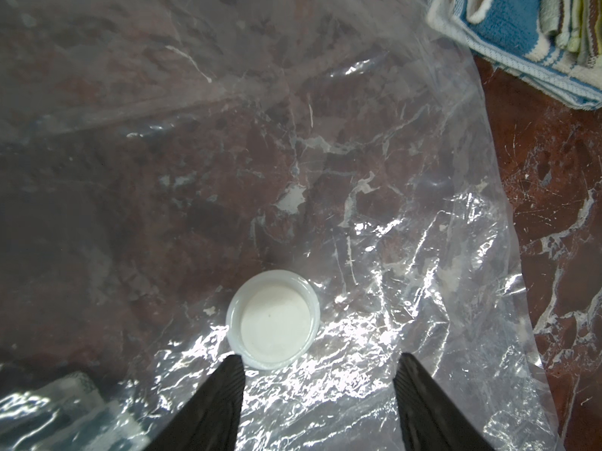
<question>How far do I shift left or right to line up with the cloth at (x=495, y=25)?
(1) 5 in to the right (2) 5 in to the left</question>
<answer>1</answer>
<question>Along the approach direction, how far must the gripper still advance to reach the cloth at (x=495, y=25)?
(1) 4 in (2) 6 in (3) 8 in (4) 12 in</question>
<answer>2</answer>
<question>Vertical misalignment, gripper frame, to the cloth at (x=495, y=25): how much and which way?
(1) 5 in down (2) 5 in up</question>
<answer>2</answer>
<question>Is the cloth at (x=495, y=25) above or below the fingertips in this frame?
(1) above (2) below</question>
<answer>1</answer>
